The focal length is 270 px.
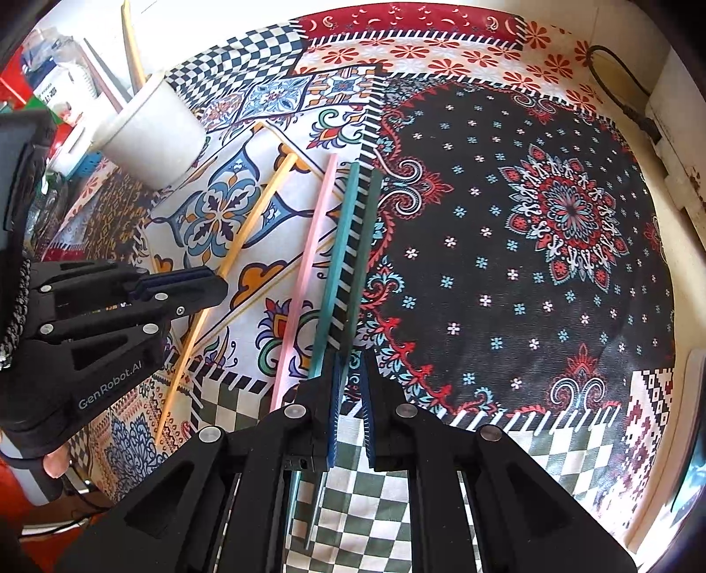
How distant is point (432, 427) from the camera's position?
6.9cm

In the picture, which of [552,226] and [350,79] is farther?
[350,79]

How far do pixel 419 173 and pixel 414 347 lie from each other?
103 mm

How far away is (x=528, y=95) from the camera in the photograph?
15.1cm

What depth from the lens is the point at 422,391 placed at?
12.2 centimetres

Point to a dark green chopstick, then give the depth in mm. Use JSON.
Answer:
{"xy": [364, 247], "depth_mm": 144}

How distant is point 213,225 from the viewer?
17.6 centimetres

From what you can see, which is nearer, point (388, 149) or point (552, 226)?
point (552, 226)

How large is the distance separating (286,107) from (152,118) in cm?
11.7

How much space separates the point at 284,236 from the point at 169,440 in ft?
0.550

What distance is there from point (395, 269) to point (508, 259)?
6.4 cm

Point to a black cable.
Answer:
(629, 112)

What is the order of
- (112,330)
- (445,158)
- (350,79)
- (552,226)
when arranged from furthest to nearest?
(350,79)
(445,158)
(552,226)
(112,330)

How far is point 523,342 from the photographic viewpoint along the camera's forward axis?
0.380ft

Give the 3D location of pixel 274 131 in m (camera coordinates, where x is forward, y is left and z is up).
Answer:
(0.188, 0.057, 0.129)

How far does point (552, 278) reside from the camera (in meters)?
0.119

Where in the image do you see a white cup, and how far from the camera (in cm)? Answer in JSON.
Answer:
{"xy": [150, 132], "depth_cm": 15.0}

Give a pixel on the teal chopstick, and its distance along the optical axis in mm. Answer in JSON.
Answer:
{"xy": [338, 265], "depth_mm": 145}

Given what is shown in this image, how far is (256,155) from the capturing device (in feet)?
0.609

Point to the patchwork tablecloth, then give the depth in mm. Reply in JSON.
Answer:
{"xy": [530, 287], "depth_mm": 122}

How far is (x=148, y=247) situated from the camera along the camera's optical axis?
191mm

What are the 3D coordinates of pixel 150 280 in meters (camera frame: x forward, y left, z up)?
(0.122, 0.107, 0.006)

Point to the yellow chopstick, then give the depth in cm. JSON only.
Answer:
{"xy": [252, 225], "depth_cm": 16.7}
